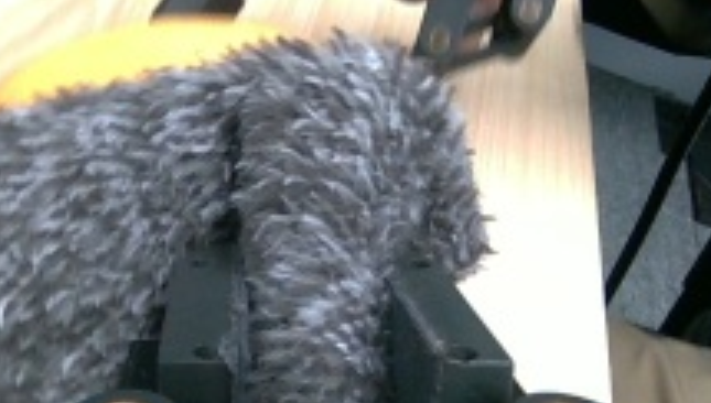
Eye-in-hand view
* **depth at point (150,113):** 10.5 centimetres
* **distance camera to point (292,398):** 8.4 centimetres
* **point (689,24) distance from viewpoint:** 34.0 centimetres
